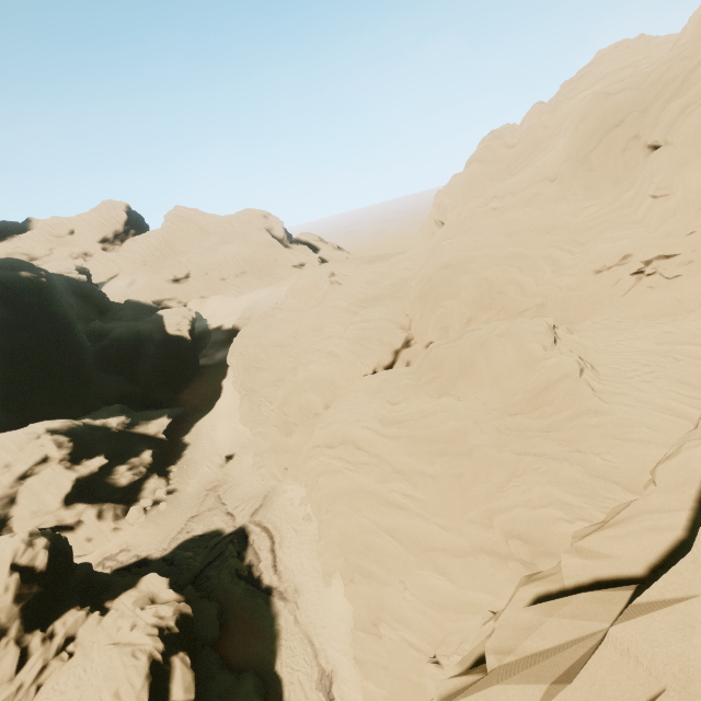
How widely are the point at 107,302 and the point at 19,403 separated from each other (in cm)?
3393

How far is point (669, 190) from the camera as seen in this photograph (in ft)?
62.0

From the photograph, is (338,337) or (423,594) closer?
(423,594)

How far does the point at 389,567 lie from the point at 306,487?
1427 centimetres

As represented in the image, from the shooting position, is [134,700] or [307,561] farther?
[307,561]

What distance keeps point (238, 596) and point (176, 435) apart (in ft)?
91.4

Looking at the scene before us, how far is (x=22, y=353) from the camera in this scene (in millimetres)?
42438

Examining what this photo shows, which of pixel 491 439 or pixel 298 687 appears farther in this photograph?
pixel 298 687

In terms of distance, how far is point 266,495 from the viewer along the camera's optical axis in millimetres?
33531

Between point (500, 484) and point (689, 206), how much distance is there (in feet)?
58.1

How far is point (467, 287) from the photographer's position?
24.9 m

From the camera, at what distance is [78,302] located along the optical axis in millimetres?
61156

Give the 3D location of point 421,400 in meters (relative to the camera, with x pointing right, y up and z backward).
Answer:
(4.28, -3.02, -21.22)

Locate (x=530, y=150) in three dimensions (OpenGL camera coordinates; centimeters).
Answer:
(1406, 1560, -2736)

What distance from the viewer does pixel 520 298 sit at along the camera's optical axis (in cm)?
2345

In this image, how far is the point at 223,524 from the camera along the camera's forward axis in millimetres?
31750

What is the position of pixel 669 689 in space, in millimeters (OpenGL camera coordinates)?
(2441, -2592, -2680)

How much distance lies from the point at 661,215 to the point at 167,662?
35131 mm

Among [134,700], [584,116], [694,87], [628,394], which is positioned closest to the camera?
[628,394]

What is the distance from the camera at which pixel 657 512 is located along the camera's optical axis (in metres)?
6.86

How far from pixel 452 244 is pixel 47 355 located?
50.3 meters

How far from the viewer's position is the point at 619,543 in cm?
699

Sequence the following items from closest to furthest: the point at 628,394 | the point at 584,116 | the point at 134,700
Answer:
the point at 628,394
the point at 134,700
the point at 584,116
